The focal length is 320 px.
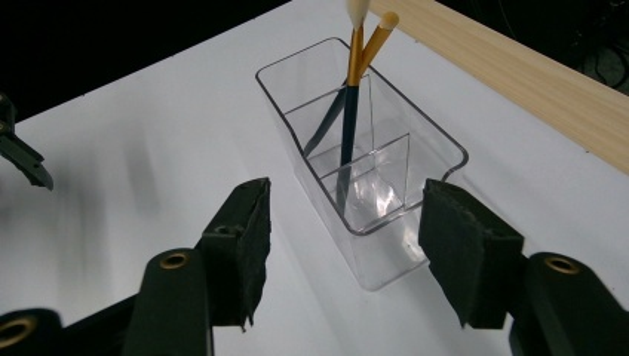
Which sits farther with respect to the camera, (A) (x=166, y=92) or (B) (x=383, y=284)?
(A) (x=166, y=92)

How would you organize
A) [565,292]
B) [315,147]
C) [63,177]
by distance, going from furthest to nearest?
[63,177] → [315,147] → [565,292]

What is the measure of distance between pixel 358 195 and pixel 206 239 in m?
0.138

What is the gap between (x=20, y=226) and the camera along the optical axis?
30.5cm

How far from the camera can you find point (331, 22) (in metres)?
0.412

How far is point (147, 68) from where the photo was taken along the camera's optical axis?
0.437 metres

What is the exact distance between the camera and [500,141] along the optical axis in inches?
10.34

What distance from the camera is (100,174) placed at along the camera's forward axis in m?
0.328

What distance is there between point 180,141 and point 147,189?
0.197ft

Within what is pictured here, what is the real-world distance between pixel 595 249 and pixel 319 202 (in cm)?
17.7

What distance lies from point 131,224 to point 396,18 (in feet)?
0.874

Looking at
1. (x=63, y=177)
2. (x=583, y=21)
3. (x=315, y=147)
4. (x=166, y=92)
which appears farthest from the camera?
(x=583, y=21)

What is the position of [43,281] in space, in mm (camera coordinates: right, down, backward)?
(-224, 86, -266)

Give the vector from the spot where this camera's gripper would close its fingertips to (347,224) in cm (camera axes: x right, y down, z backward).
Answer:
(0.6, 1.5, -3.4)

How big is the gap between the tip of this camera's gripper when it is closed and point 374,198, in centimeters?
10.0

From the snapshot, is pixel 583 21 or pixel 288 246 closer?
pixel 288 246

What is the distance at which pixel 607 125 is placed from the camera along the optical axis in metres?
0.277

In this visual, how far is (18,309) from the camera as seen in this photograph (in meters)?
0.261

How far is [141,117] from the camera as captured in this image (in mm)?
371

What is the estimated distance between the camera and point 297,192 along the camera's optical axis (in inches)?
10.63

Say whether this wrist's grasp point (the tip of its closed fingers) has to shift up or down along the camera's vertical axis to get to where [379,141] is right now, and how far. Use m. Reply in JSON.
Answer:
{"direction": "up", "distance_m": 0.031}

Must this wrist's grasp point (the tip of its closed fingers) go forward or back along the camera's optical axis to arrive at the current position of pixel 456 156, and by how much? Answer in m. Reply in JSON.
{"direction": "forward", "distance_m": 0.032}

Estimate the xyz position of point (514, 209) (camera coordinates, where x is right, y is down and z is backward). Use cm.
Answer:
(14.1, 2.3, -22.7)

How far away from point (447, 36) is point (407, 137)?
0.932 feet

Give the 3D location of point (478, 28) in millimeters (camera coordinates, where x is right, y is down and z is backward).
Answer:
(200, -182, -390)

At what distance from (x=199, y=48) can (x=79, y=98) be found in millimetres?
169

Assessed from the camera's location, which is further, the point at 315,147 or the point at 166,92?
the point at 166,92
